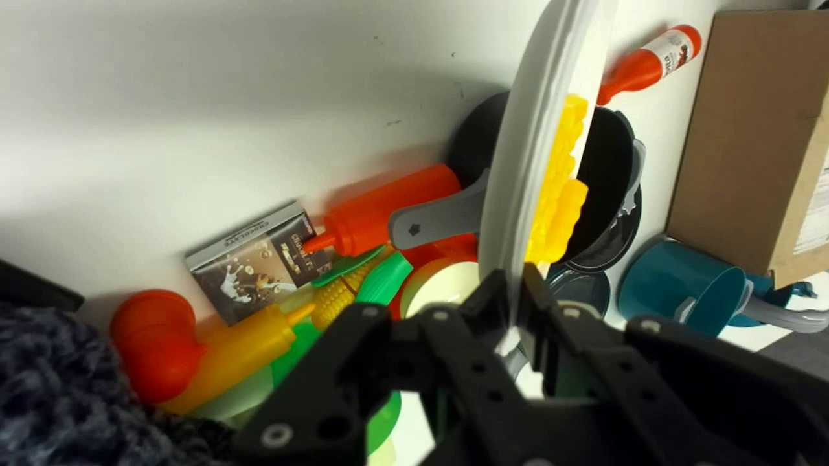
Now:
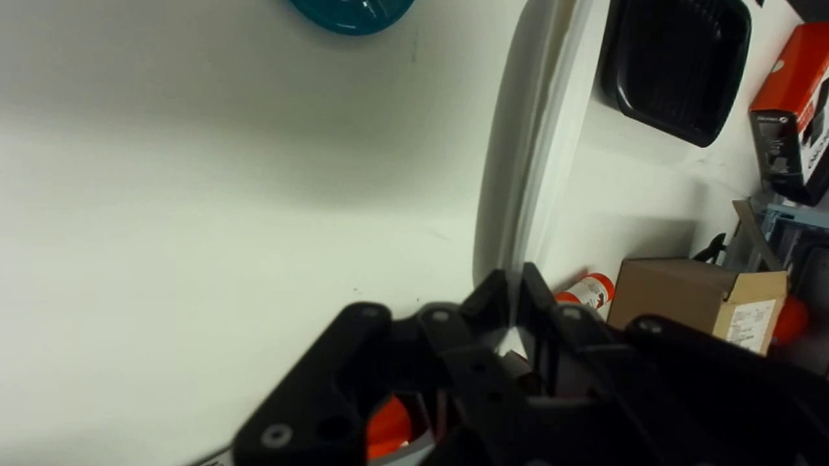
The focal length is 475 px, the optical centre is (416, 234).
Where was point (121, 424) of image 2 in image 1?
[156, 173]
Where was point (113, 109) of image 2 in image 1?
out of view
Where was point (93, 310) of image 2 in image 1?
[89, 42]
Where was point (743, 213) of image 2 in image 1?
out of view
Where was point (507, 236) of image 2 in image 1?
moved
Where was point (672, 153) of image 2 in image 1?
out of view
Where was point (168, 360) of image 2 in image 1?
[183, 105]
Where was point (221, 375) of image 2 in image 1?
[245, 127]
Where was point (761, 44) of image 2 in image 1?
out of view
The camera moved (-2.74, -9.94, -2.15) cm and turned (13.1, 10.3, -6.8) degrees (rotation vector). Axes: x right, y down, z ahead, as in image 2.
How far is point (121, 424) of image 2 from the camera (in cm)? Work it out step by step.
Match in image 1: (156, 173)
Lens distortion: small
With the camera's turn undone = (156, 173) rotated by (-13.1, -10.3, 6.8) degrees = (39, 242)
Parallax in y = 242 − 424 = -182 px
Pixels from centre = 242 − 234 = 8 px
Depth = (focal length × move down − pixels from centre × move ahead) ÷ parallax = (475 × (-9.94) − 8 × (-2.15)) ÷ (-182) = (-4721.5 − (-17.2)) ÷ (-182) = -4704.3 ÷ (-182) = 25.8 cm
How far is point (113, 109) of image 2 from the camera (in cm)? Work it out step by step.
Match in image 1: out of view, so can't triangulate
Depth ≈ 21.5 cm
